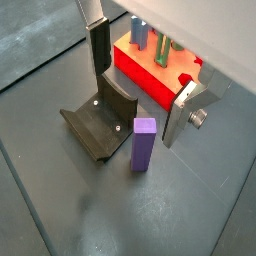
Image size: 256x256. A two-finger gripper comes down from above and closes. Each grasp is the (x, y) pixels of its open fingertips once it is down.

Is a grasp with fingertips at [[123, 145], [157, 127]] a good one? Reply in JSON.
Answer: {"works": true}

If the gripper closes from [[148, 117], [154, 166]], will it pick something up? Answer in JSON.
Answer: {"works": true}

